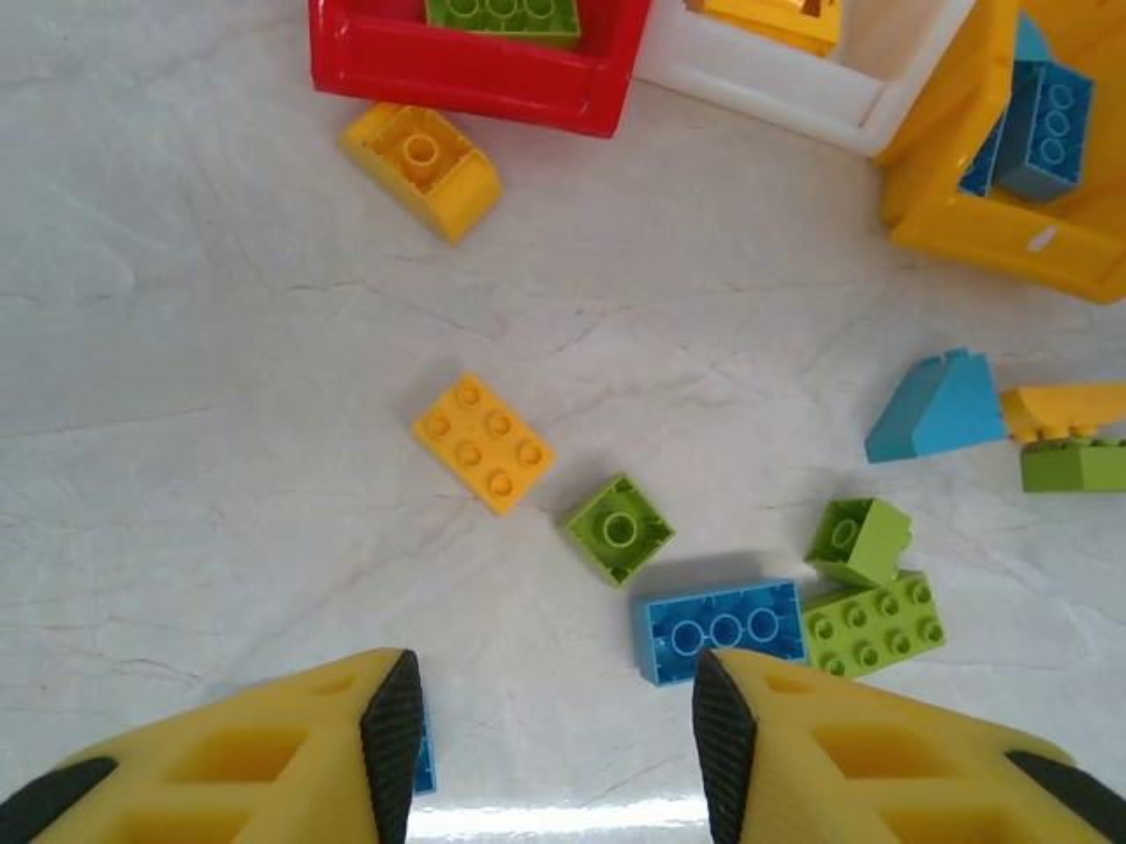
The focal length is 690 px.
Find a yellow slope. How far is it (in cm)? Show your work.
Pixel: (423, 164)
Edge pixels: (368, 110), (484, 215)
Span in pixels = √((484 - 368)² + (215 - 110)²) = 156 px
Actual span ≈ 6.0 cm
Distance from the camera = focal length × actual span / span in pixels = 690 × 6.0 / 156 = 26.5 cm
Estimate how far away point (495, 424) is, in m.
0.26
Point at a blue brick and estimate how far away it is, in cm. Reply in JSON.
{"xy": [718, 630], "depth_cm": 27.3}
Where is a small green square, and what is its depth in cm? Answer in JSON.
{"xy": [618, 528], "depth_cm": 26.9}
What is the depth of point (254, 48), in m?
0.28
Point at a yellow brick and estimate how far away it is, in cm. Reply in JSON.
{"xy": [482, 440], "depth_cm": 26.1}
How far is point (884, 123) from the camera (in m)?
0.30
